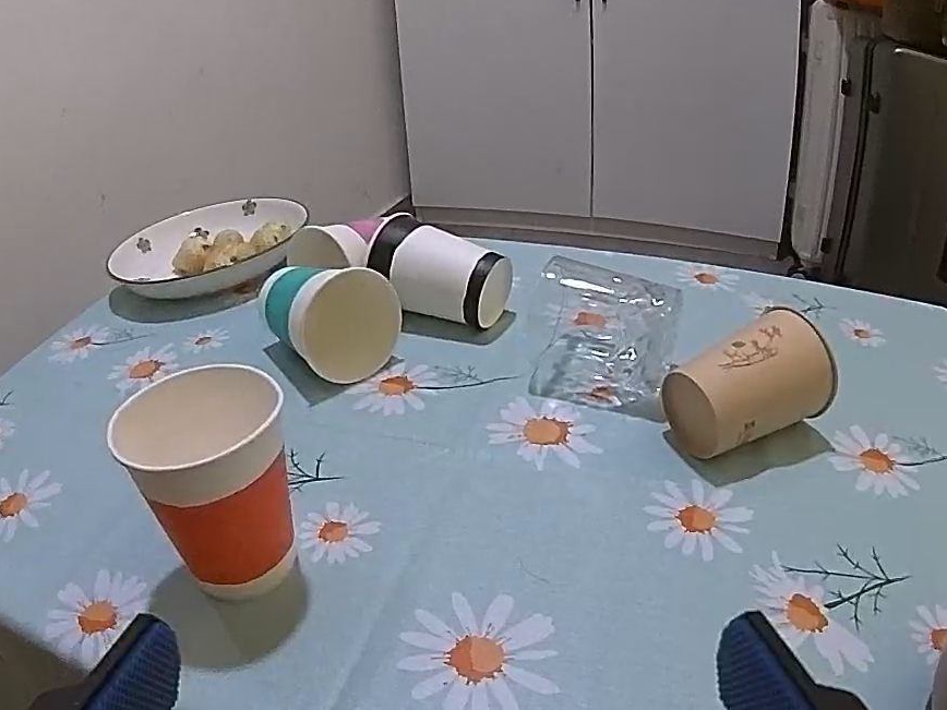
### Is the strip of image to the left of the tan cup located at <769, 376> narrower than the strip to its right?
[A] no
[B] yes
A

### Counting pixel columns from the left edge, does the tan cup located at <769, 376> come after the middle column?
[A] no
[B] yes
B

